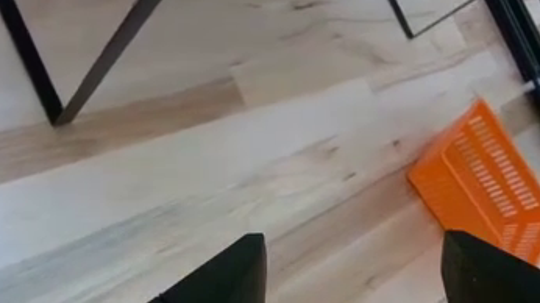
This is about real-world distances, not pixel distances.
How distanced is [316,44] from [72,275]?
11.39 inches

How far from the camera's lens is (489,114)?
504 millimetres

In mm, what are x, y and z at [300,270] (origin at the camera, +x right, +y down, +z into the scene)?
(23, 90, 376)

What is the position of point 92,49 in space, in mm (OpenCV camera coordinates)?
(-116, -67, 344)

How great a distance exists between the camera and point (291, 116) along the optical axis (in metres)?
0.422

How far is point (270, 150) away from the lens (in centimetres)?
39.8

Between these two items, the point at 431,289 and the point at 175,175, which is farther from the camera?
the point at 431,289

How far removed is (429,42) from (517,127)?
172 mm

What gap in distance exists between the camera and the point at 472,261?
87 millimetres

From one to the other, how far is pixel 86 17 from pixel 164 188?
0.125 metres

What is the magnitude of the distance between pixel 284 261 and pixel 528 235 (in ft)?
0.995

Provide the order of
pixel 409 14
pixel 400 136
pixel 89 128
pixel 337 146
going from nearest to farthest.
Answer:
1. pixel 89 128
2. pixel 337 146
3. pixel 400 136
4. pixel 409 14

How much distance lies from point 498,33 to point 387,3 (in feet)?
0.755

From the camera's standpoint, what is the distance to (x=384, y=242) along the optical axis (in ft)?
1.421

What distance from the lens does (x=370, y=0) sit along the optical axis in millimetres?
539

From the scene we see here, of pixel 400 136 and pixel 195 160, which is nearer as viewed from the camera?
pixel 195 160

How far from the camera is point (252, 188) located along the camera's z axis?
377mm

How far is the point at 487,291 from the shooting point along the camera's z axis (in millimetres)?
80

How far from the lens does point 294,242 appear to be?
38.1cm

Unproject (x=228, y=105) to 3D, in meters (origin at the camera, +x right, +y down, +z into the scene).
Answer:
(-0.030, -0.035, 0.390)

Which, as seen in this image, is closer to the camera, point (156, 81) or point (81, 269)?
point (81, 269)

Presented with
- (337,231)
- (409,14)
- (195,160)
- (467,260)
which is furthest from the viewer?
(409,14)

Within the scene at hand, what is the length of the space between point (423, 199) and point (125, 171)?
28.6 centimetres
